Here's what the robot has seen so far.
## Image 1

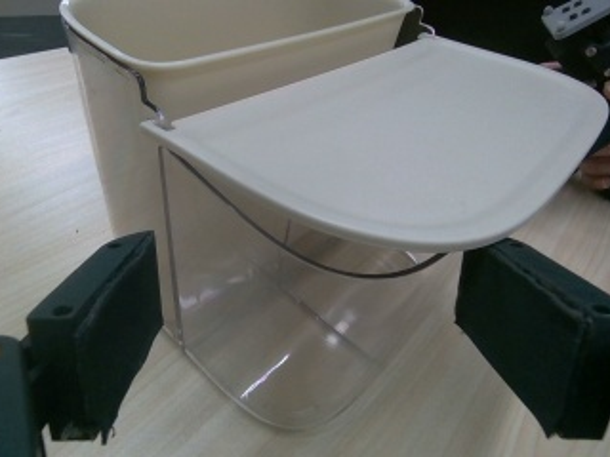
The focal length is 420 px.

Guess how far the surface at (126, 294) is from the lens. Around 77 millimeters.
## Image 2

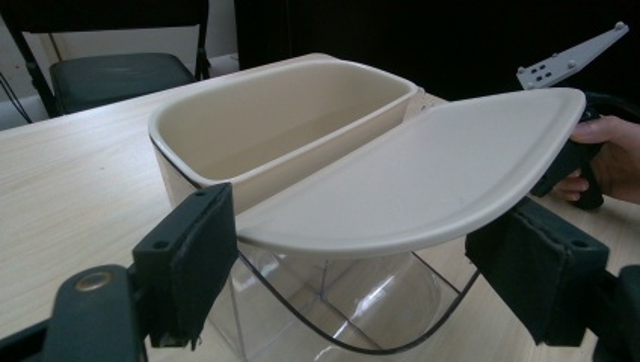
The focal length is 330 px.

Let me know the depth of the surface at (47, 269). 235 millimeters from the camera.
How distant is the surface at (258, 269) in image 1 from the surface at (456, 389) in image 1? Roughly 120 millimeters in a straight line.
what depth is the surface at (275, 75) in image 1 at The depth is 142 millimeters.
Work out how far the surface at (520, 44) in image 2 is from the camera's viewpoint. Roughly 718 millimeters from the viewpoint.
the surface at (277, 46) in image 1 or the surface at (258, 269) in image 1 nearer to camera I'd say the surface at (277, 46) in image 1.
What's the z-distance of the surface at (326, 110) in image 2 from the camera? Maybe 243 millimeters.
